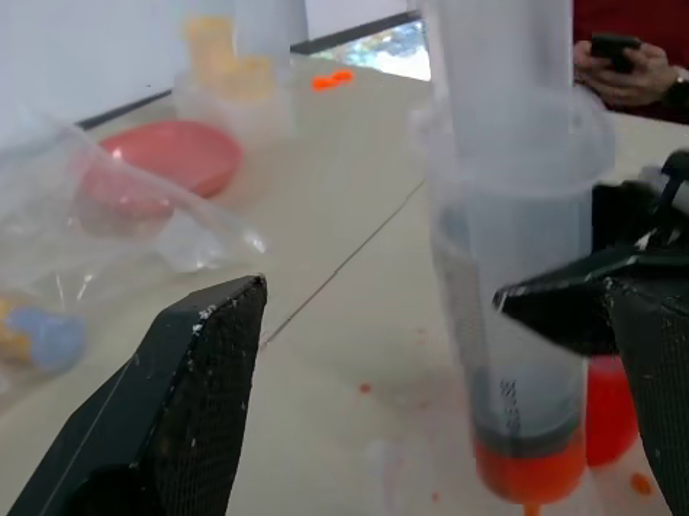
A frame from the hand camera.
What is the direct line distance between the point at (636, 6) and the syringe at (502, 363), in centimetres? Digits only.

109.2

Distance of the syringe at (502, 363) from the lens, in centimetres? Digits only.

14.9

How far away does the point at (636, 6) sit from the point where this was shot, in centimetres? Digits only.

99.4

Depth to the point at (441, 7), please. Use centimetres. Digits only.

10.7

please estimate depth for the point at (232, 164)
Use centimetres. Digits only.

51.9

Find the real distance, not the image one, between the point at (509, 263) and the point at (441, 7). Use centimetres. Digits only.

5.9

From the viewpoint of this shot, is the point at (509, 181) under 8 centimeters away? (yes/no)

No.

how about the point at (564, 460), is it farther than 7 centimeters from the camera
(yes/no)

Yes.

